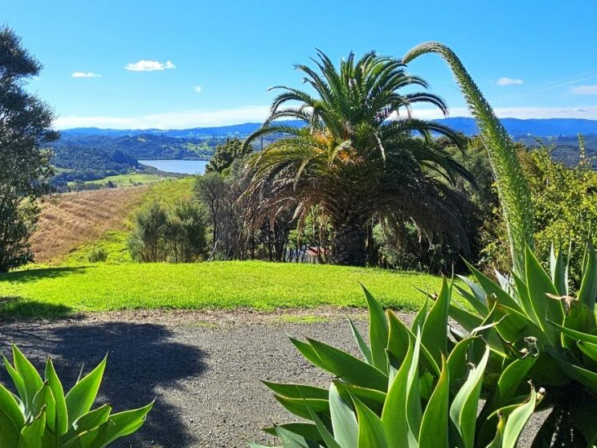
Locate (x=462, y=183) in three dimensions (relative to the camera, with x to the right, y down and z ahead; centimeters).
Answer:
(440, -126, 1700)

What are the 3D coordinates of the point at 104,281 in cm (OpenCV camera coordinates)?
(-490, 145, 1283)

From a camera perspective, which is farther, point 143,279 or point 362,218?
point 362,218

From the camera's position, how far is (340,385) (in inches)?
71.4

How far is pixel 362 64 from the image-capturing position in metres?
15.3

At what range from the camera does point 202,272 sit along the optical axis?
13.5m

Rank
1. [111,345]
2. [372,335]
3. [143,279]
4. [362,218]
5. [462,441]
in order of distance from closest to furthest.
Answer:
[462,441]
[372,335]
[111,345]
[143,279]
[362,218]

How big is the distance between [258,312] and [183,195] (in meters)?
20.8

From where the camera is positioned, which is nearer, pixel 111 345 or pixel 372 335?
pixel 372 335

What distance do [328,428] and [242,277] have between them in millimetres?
11022

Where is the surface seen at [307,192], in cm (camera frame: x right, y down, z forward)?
(10, -93, 1540)

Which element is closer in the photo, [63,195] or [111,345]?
[111,345]

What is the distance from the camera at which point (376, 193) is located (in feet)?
50.2

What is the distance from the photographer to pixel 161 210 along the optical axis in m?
25.3

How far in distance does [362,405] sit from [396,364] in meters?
0.77

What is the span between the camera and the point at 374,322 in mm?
2093

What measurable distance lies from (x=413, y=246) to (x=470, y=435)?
17.1m

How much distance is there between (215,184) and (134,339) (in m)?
17.4

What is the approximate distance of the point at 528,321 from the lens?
1971 mm

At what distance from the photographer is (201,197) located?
25.8 m

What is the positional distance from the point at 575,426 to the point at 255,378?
4756 mm

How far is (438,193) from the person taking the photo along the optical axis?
50.4ft

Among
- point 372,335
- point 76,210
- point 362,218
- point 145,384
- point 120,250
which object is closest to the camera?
point 372,335
